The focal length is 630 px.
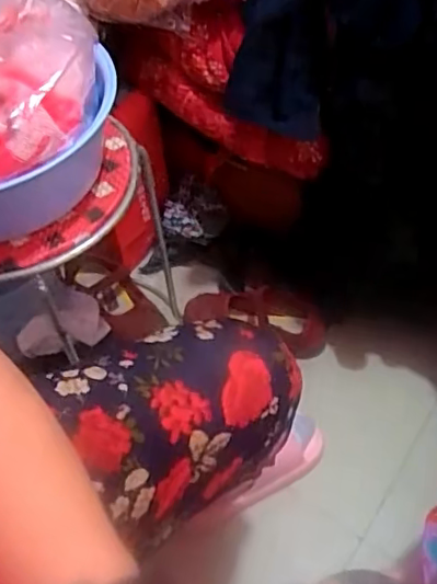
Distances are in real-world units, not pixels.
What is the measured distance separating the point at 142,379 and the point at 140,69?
0.567m

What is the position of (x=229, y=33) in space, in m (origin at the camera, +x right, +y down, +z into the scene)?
(0.014, -0.337, 0.808)

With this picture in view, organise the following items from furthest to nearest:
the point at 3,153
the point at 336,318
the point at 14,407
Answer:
the point at 336,318 → the point at 3,153 → the point at 14,407

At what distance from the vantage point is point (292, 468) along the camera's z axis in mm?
913

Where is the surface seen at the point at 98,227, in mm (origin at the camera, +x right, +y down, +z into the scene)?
(-126, -68, 660)

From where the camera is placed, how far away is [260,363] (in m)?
0.507

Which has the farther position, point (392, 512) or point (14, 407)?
point (392, 512)

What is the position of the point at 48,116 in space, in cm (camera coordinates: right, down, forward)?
(-14.7, -15.2, 53.8)

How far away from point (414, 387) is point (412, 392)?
0.011 m

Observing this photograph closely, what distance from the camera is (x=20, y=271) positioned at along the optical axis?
2.107ft

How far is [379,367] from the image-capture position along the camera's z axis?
1028 millimetres

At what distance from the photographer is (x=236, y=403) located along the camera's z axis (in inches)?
19.65

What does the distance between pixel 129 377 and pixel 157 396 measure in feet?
0.084

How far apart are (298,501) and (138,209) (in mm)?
545

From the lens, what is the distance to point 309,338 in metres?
1.098

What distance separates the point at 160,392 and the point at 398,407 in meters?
0.598

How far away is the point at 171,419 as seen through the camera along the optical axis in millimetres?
485

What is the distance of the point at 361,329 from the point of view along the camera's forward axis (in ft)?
3.443

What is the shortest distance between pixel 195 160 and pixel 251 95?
0.784ft

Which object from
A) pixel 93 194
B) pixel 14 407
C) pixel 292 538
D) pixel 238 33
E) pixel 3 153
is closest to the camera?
pixel 14 407

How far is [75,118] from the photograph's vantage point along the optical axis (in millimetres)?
563

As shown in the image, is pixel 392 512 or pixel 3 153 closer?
pixel 3 153

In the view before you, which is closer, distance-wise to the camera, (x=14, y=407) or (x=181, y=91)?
(x=14, y=407)
